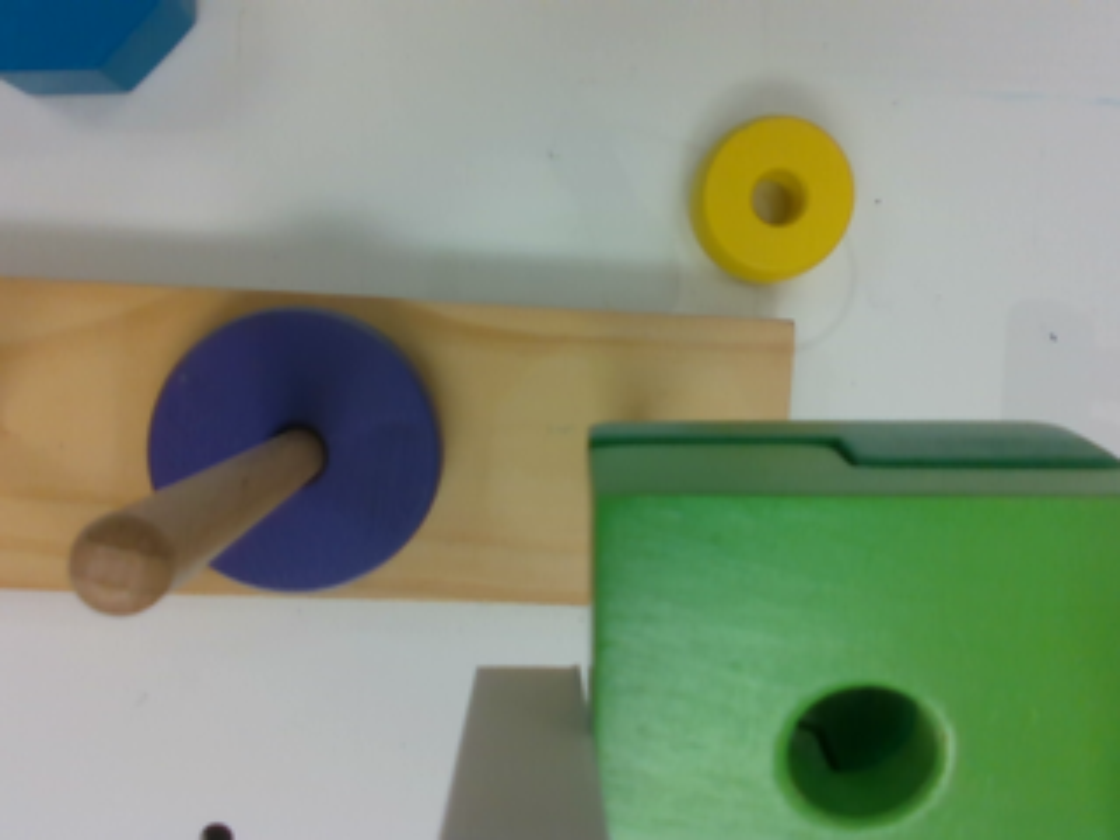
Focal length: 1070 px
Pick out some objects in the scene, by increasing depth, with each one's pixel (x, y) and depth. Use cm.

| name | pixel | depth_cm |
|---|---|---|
| purple disc | [260, 376] | 27.8 |
| blue block | [47, 47] | 28.4 |
| yellow ring | [775, 197] | 32.1 |

